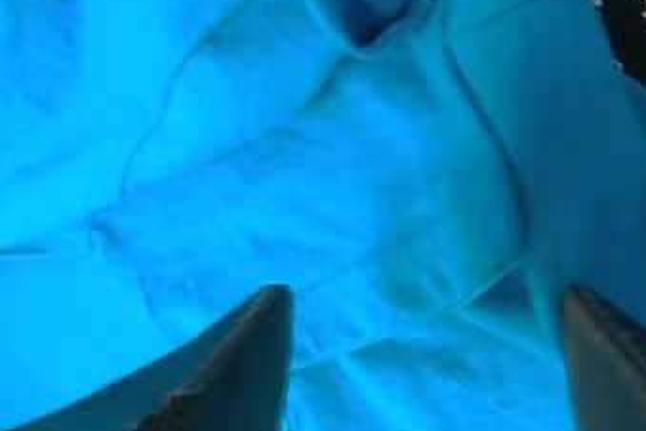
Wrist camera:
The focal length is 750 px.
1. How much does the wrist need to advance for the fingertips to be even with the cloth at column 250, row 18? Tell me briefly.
Estimated 0.060 meters.
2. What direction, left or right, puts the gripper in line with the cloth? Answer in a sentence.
I'd say left.
